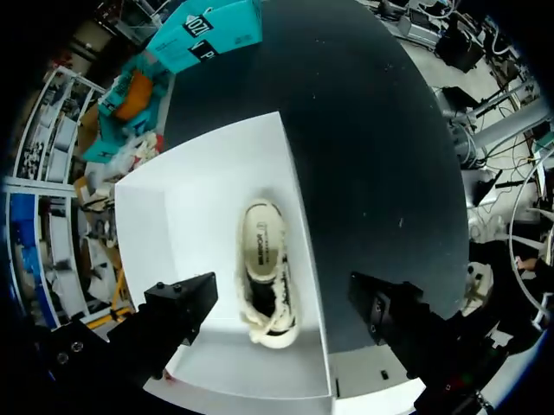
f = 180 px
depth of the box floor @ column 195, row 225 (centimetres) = 33.0
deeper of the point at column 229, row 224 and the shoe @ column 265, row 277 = point at column 229, row 224
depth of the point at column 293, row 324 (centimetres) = 25.8
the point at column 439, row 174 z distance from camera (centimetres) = 26.8
